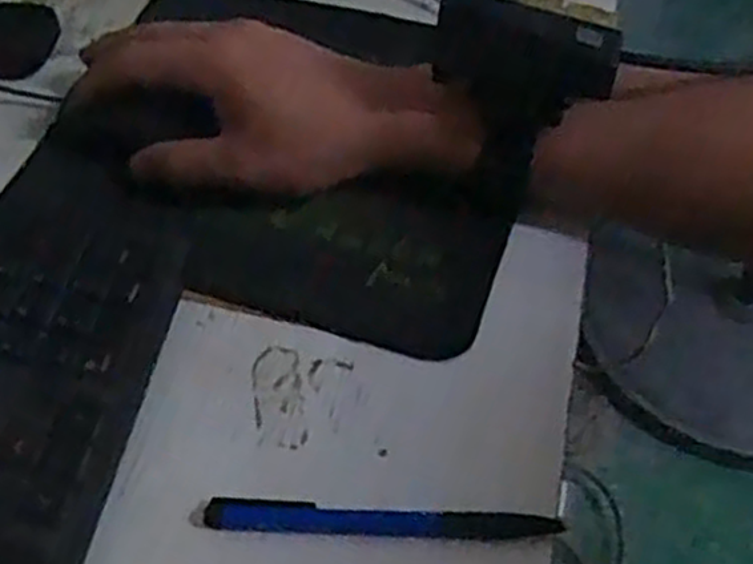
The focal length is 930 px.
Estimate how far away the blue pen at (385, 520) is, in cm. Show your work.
Edge pixels: (203, 513), (557, 531)
True size across the line of sight ~ 13.5 cm
Size in pixels = sqrt((557 - 203)**2 + (531 - 513)**2) = 354 px
Depth = focal length * true size / size in pixels = 930 * 13.5 / 354 = 35.5 cm
